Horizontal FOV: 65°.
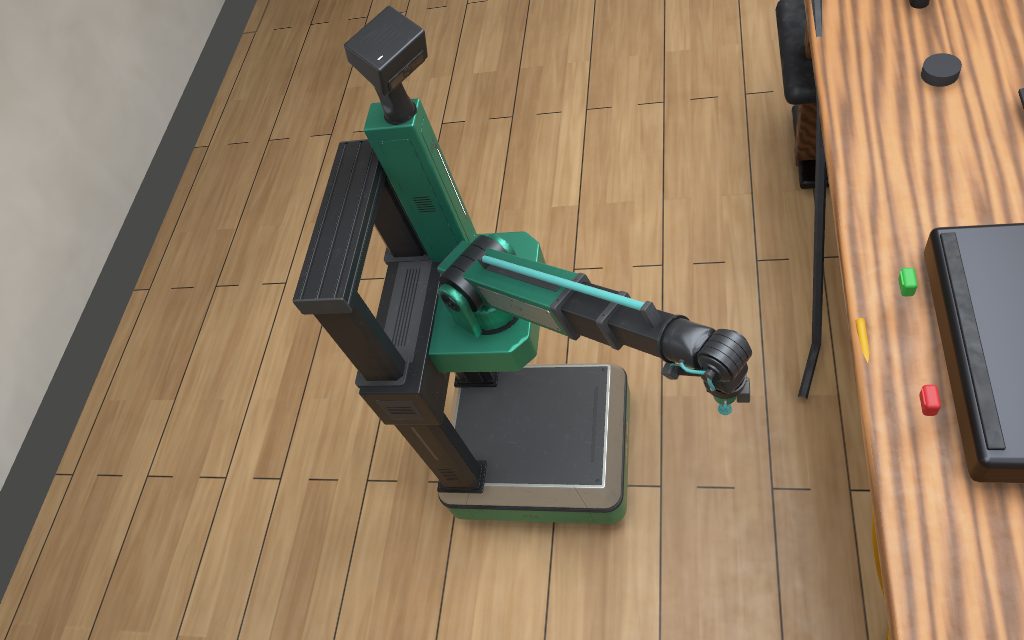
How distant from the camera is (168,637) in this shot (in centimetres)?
258.4

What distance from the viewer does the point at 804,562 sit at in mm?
2269

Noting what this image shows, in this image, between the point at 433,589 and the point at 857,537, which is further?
the point at 433,589

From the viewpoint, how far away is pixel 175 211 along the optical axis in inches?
145.76

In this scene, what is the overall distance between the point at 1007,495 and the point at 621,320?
82.7cm

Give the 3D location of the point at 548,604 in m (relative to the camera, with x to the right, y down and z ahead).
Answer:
(0.109, 0.846, 2.368)

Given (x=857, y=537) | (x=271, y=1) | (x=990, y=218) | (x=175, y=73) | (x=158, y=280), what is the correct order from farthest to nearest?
(x=271, y=1) > (x=175, y=73) > (x=158, y=280) > (x=857, y=537) > (x=990, y=218)

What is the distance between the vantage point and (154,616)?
2635 mm

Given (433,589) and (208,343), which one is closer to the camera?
(433,589)

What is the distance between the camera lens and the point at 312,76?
4.019 meters

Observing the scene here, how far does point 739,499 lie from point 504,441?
0.731 meters

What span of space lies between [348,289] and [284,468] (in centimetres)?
149.6

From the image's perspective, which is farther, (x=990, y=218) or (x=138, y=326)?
(x=138, y=326)

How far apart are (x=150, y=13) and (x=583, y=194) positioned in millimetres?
2456

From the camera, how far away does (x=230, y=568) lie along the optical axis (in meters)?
2.665

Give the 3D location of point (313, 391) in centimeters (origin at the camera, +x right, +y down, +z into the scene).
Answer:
(-74.2, 26.7, 297.6)

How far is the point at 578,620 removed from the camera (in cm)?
232.4

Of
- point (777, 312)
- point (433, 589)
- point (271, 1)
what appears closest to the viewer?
point (433, 589)

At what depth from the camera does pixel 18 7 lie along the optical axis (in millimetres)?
3208

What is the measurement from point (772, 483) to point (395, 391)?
1.262 metres

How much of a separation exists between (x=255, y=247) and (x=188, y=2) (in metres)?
1.724

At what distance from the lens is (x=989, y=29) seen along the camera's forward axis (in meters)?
2.133

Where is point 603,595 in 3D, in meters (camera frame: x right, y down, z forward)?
(0.270, 0.812, 2.346)
